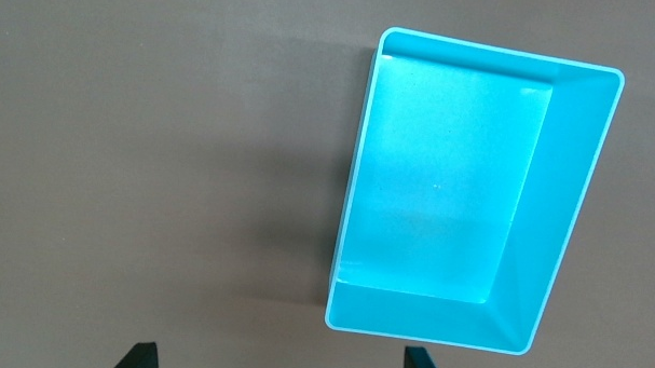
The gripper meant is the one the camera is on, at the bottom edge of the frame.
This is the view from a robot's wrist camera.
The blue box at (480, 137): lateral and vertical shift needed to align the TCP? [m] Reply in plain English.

The offset is 0.218 m right and 0.101 m up.

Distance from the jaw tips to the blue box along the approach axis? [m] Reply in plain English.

Roughly 0.352 m ahead of the tips.

